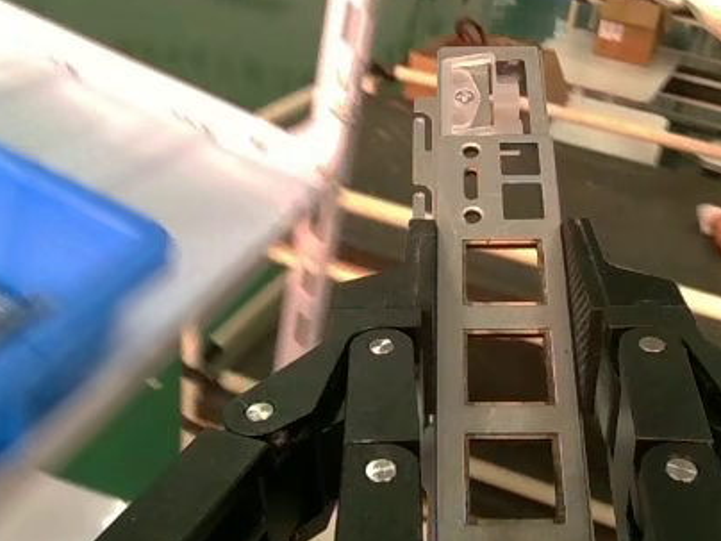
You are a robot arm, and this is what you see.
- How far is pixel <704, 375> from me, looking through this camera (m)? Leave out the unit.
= 0.111
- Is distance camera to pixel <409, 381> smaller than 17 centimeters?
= yes
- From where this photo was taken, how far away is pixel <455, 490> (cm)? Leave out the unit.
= 13.3
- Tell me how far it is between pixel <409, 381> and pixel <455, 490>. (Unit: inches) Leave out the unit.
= 1.2
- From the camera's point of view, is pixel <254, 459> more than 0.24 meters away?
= no
